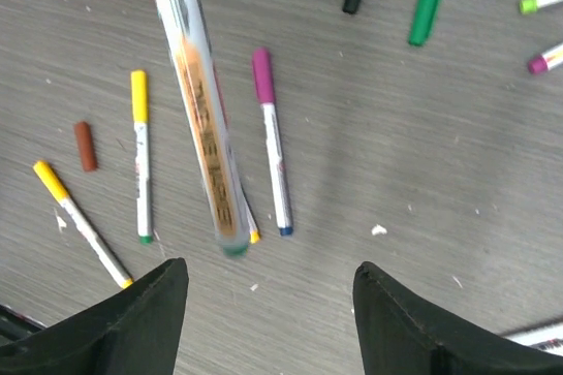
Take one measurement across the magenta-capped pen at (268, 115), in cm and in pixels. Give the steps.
Real span ≈ 14.0 cm
Endpoints: (259, 49), (285, 235)
Apparent span = √((285 − 259)² + (235 − 49)²) = 188 px
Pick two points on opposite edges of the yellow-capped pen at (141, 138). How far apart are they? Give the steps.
Real span ≈ 14.1 cm
Endpoints: (138, 70), (146, 242)
Apparent span = √((146 − 138)² + (242 − 70)²) = 172 px
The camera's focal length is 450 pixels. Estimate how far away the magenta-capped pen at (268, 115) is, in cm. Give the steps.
Distance from the camera = focal length × real span / apparent span = 450 × 14.0 / 188 = 33.5 cm
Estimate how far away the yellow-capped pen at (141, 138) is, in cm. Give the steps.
Distance from the camera = focal length × real span / apparent span = 450 × 14.1 / 172 = 36.9 cm
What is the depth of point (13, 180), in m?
0.416
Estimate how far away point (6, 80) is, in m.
0.412
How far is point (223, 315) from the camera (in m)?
0.364
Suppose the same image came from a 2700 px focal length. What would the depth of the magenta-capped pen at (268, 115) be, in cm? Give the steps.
Distance from the camera = focal length × real span / apparent span = 2700 × 14.0 / 188 = 201.1 cm
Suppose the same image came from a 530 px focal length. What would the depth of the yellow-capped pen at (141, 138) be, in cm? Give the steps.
Distance from the camera = focal length × real span / apparent span = 530 × 14.1 / 172 = 43.4 cm
